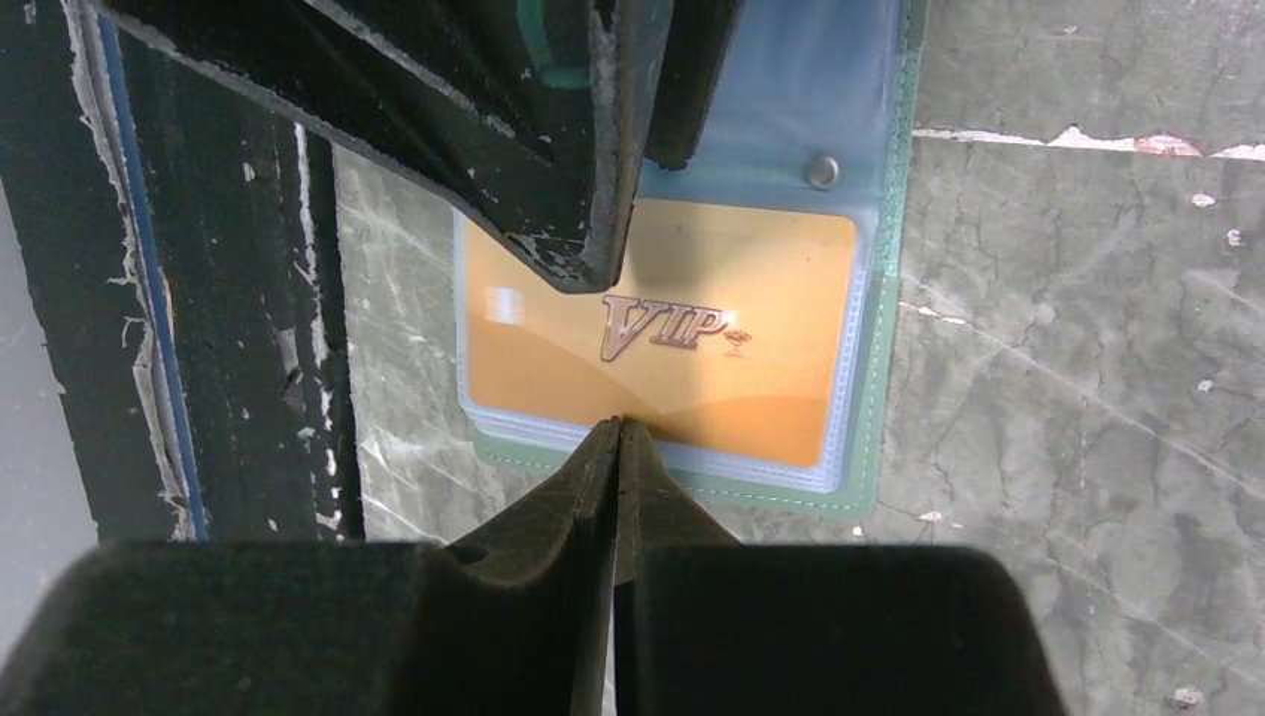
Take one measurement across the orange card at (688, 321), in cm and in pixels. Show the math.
Actual size ≈ 8.6 cm
Edge pixels: (464, 288), (838, 344)
Apparent size = sqrt((838 - 464)^2 + (344 - 288)^2) = 378 px
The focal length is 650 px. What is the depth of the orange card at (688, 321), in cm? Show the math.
Distance from the camera = focal length * actual size / apparent size = 650 * 8.6 / 378 = 14.8 cm
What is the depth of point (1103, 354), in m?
0.130
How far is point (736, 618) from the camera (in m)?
0.031
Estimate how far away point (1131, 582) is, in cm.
14.1
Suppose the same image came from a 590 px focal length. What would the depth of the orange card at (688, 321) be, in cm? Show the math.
Distance from the camera = focal length * actual size / apparent size = 590 * 8.6 / 378 = 13.4 cm
